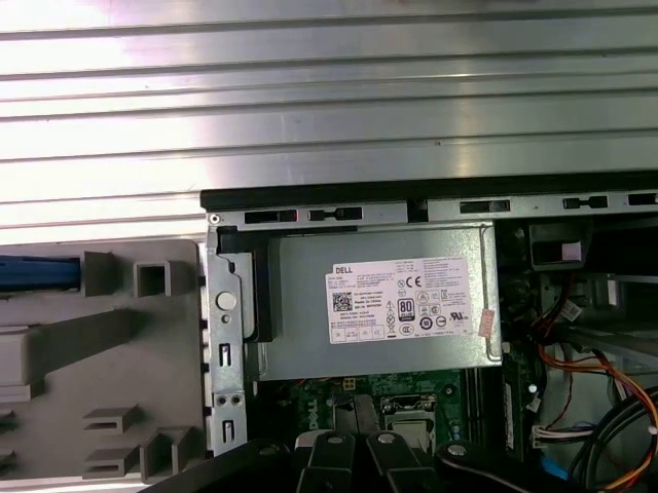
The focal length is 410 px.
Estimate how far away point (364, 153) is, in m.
0.381
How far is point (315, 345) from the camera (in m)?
0.216
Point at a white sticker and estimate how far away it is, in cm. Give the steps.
Position in the image: (392, 300)
Edges: (327, 305), (468, 294)
Size in the image = √((468 − 327)² + (305 − 294)²) = 141 px
True size ≈ 7.7 cm
Distance from the camera = focal length × true size ÷ size in the image = 410 × 7.7 ÷ 141 = 22.4 cm
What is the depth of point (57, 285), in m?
0.306
